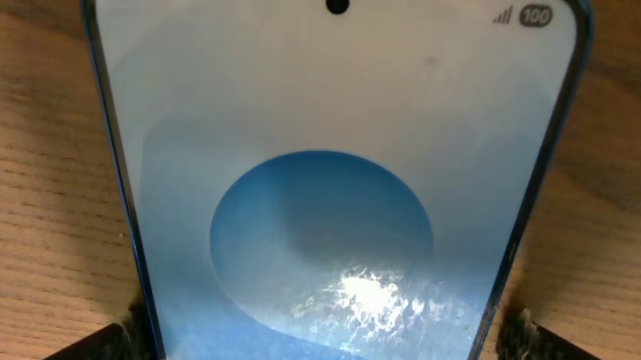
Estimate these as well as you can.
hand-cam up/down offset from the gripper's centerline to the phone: 6cm up
